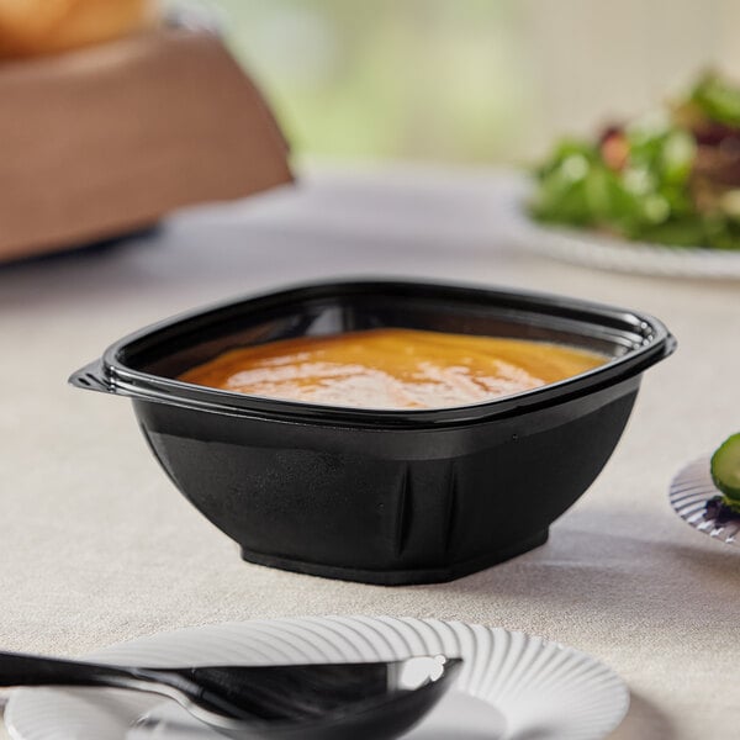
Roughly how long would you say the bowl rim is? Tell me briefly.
Lengthwise, the bowl rim comes in at around 0.173 meters.

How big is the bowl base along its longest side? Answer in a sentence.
The physical length of the bowl base comes to roughly 0.088 meters.

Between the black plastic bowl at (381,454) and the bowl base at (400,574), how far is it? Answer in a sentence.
The distance from the bowl base at (400,574) to the black plastic bowl at (381,454) is 0.048 meters.

